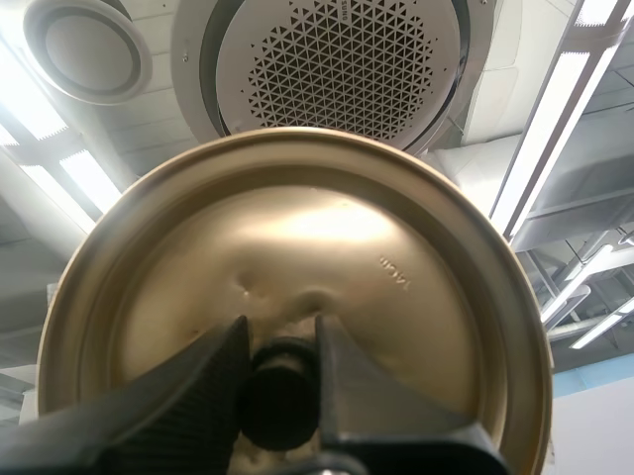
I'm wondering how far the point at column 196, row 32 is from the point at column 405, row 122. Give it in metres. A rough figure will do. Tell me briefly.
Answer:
Roughly 0.6 meters in a straight line.
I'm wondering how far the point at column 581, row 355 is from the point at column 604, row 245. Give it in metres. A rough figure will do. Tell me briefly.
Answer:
Roughly 1.8 meters in a straight line.
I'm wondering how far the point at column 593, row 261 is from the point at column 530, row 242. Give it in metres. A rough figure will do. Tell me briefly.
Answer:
Roughly 0.6 meters in a straight line.
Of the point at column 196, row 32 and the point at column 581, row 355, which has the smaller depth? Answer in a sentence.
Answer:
The point at column 196, row 32 is nearer.
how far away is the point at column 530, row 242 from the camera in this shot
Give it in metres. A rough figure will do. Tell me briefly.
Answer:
2.0 meters, roughly.
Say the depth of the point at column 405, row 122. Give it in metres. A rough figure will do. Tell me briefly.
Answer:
Close to 1.1 meters.
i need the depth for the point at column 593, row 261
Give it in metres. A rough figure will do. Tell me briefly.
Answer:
Around 2.3 meters.
